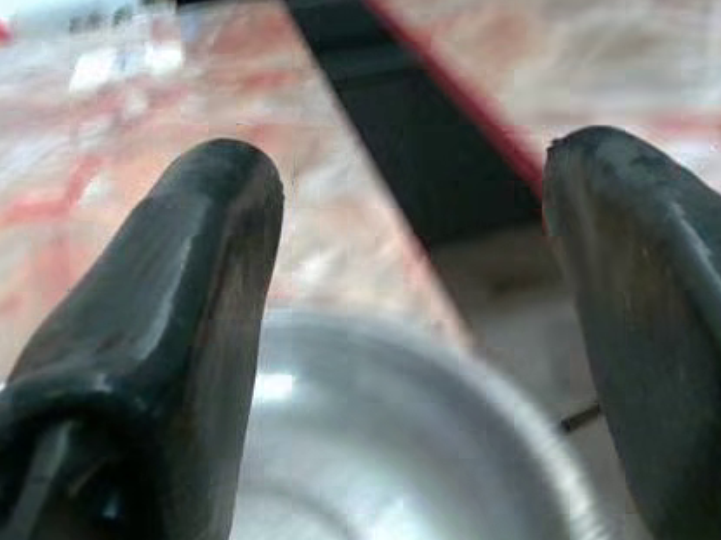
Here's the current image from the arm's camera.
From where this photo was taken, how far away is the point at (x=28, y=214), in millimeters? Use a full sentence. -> Along the camera's viewing axis, the point at (x=28, y=214) is 420 mm out.
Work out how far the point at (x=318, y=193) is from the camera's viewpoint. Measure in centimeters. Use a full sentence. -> Seen from the camera, the point at (x=318, y=193) lies at a depth of 39.6 cm.
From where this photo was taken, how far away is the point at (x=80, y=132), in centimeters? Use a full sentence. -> Looking through the camera, the point at (x=80, y=132) is about 52.3 cm away.
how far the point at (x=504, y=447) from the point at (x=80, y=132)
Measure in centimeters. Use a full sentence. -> The real-world distance between the point at (x=504, y=447) and the point at (x=80, y=132) is approximately 43.8 cm.
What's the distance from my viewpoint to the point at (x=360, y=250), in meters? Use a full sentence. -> The point at (x=360, y=250) sits 0.335 m from the camera.
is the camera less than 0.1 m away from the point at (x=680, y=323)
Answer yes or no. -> Yes.
